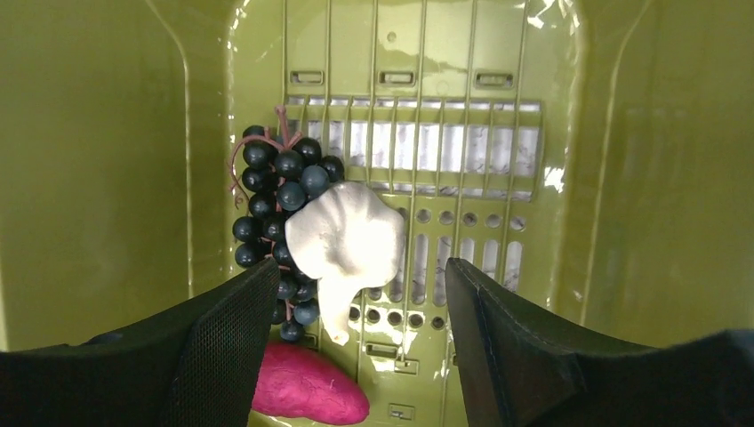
Would a 200 mm advance of the TCP along its approach vector fall short of the olive-green bin located at x=597, y=86? Return a boolean.
False
